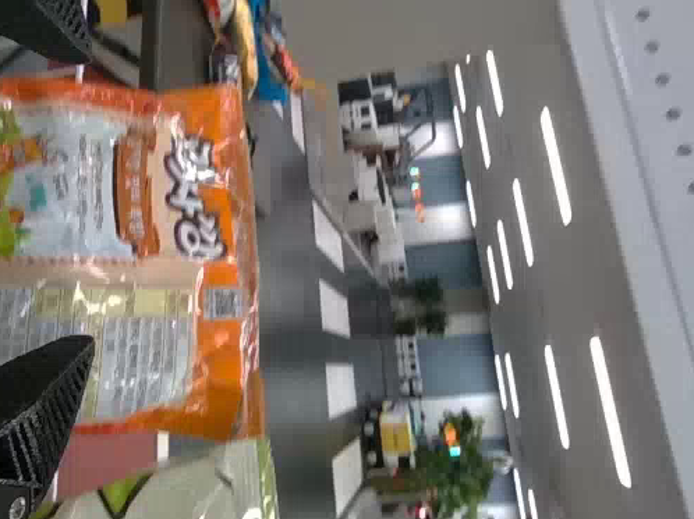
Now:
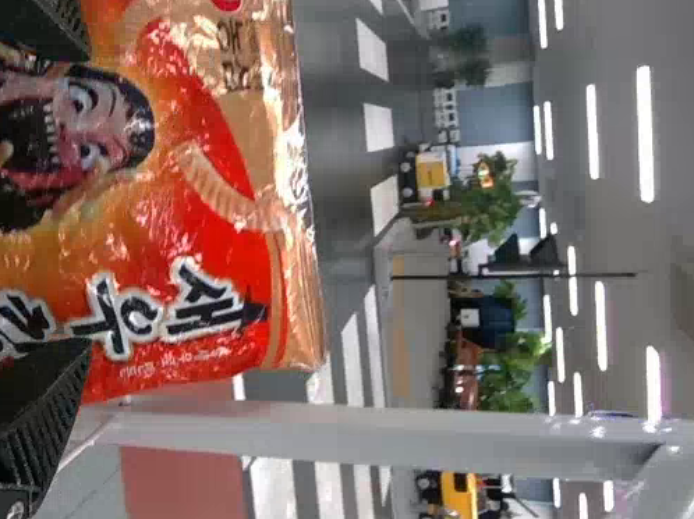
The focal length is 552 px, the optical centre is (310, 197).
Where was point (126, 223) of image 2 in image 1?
out of view
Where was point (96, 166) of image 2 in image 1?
out of view
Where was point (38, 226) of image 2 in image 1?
out of view
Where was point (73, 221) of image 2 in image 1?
out of view
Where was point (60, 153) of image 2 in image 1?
out of view
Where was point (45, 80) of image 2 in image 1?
out of view
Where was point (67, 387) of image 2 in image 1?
on the gripper
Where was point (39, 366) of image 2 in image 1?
on the gripper
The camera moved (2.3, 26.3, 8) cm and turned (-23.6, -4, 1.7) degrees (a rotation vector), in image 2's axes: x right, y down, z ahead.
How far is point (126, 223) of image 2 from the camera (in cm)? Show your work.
Match in image 1: out of view, so can't triangulate
Depth ≈ 17.0 cm
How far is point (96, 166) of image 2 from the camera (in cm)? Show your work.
Match in image 1: out of view, so can't triangulate
Depth ≈ 16.6 cm
